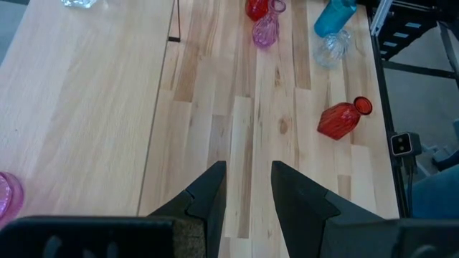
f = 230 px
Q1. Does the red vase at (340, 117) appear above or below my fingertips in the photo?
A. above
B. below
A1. A. above

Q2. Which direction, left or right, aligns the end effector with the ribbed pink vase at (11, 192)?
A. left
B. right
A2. A. left

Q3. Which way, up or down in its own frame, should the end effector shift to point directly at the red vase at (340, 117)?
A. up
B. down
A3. B. down

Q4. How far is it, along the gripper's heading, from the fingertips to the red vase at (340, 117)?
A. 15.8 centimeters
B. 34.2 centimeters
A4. B. 34.2 centimeters

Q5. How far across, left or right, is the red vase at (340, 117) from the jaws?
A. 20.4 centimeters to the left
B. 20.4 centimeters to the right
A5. B. 20.4 centimeters to the right

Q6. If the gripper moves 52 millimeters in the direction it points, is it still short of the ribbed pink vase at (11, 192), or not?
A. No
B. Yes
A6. B. Yes

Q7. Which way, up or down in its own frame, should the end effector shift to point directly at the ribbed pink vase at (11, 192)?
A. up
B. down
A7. B. down

